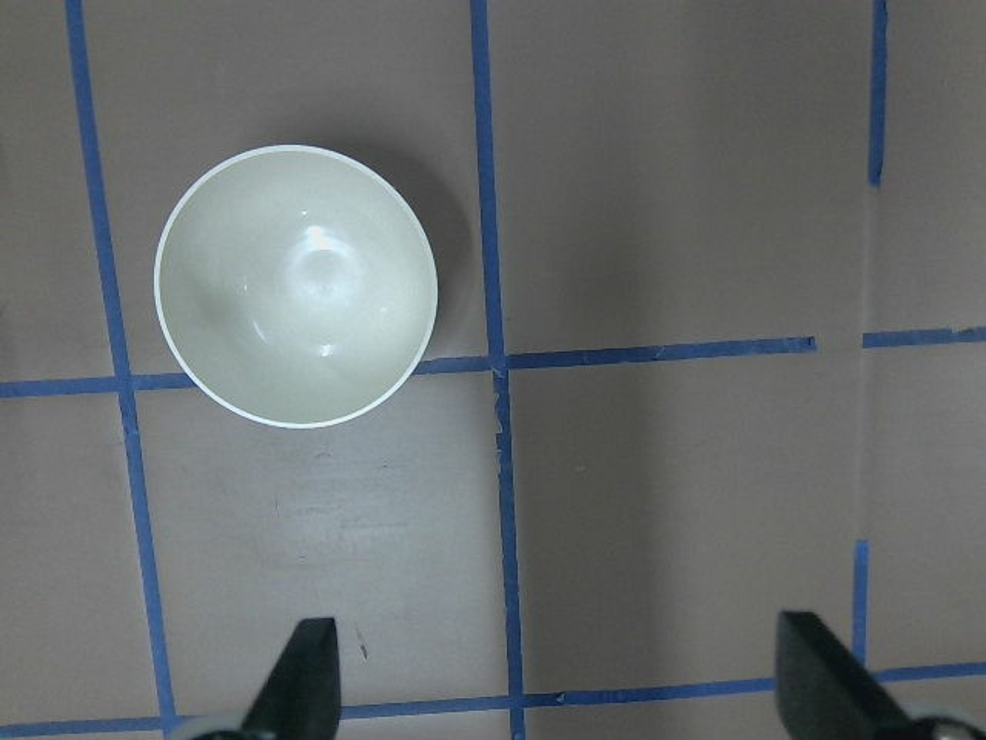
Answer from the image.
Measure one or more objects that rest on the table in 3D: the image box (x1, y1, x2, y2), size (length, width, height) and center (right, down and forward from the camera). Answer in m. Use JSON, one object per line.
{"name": "white bowl", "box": [154, 145, 438, 429], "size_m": [0.149, 0.146, 0.066], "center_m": [-0.106, -0.047, 0.421]}

